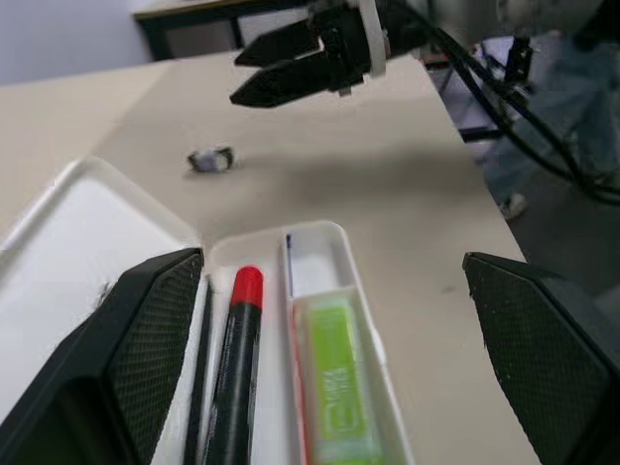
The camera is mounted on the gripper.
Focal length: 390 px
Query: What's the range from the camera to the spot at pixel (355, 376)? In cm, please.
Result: 17.8
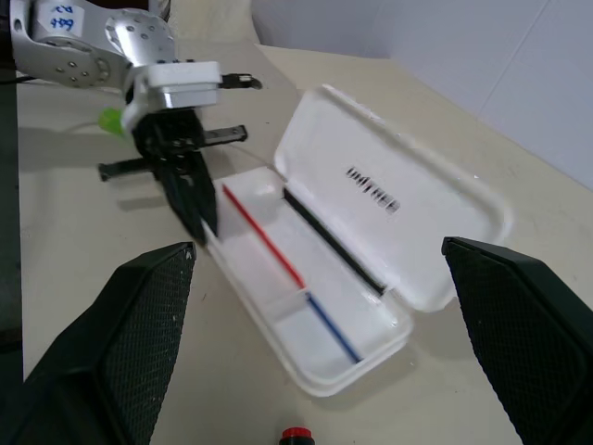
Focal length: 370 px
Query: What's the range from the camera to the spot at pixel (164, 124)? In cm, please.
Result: 26.8
